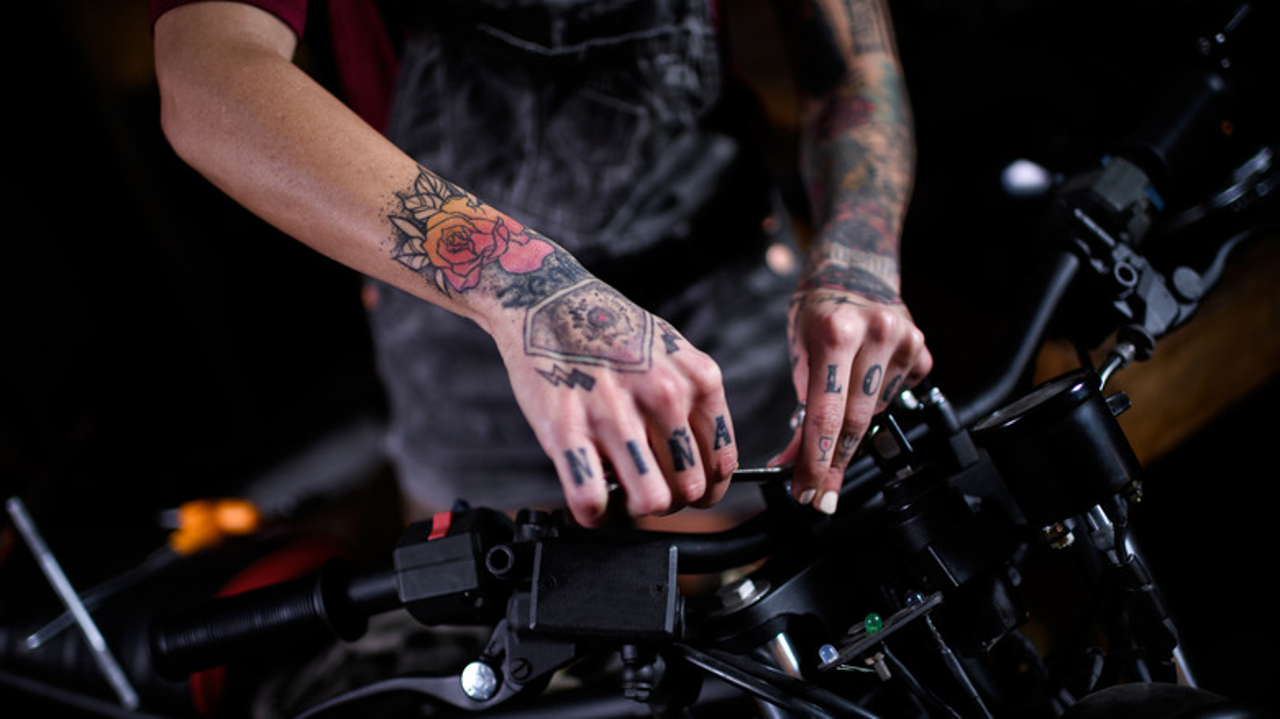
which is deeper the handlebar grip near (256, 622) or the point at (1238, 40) The point at (1238, 40)
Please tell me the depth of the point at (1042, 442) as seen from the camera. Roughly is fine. 37 centimeters
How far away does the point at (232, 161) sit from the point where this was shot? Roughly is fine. 46 centimeters
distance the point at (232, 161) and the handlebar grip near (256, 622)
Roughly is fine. 24 centimeters
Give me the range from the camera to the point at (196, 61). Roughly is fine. 47 centimeters
